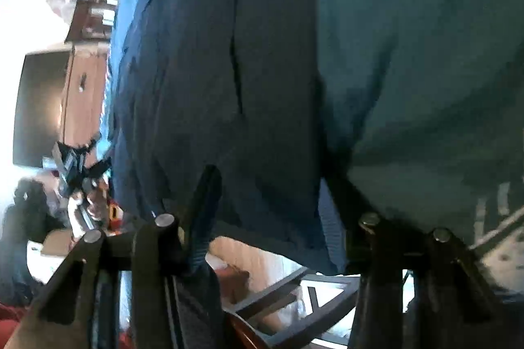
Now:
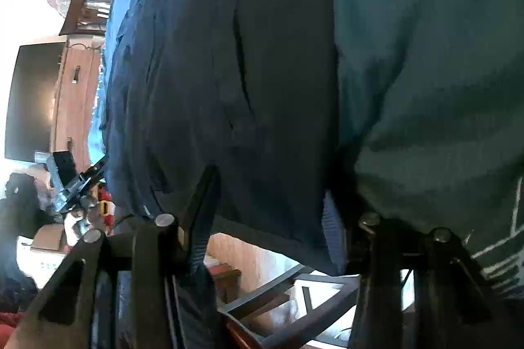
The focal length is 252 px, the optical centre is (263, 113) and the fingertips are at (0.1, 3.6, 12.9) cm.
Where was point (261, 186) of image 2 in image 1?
[257, 189]
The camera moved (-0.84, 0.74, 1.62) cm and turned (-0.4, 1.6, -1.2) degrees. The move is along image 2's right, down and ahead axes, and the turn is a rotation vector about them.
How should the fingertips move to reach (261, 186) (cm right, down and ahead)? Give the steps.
Same point in image 1: (257, 189)
Lens distortion: small
Corrected for the turn = (257, 189) rotated by (0.4, -1.6, 1.2) degrees = (248, 187)
Disparity in x = 248 - 261 = -13 px
Pixels from centre = 248 - 263 = -15 px
Depth = (focal length · move right - pixels from centre · move ahead) / disparity = (252 · (-0.84) - (-15) · 1.62) / (-13) = (-211.68 - (-24.3)) / (-13) = -187.38 / (-13) = 14.4 cm
Right of the camera ≈ -0.1 cm
Down from the camera ≈ 4.4 cm
From the fingertips = (right, down, depth) - fingertips = (-0.1, 4.4, 14.4) - (0.1, 3.6, 12.9) = (-0.2, 0.8, 1.5) cm
Between the fingers? maybe
